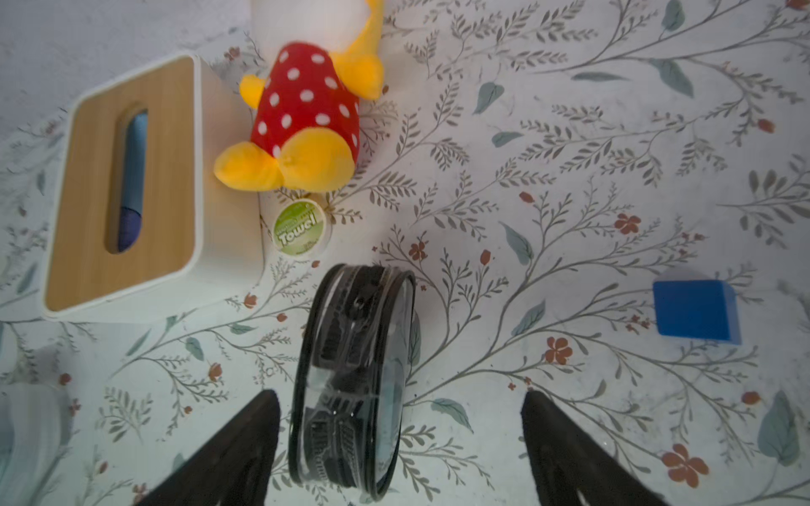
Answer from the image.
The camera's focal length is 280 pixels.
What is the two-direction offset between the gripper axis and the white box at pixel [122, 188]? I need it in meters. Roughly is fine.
0.21 meters to the left and 0.03 meters up
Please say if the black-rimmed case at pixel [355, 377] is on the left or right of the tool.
left
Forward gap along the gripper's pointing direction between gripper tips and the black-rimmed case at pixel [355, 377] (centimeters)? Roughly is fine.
2 centimeters
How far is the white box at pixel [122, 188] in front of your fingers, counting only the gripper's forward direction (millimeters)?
141 millimeters
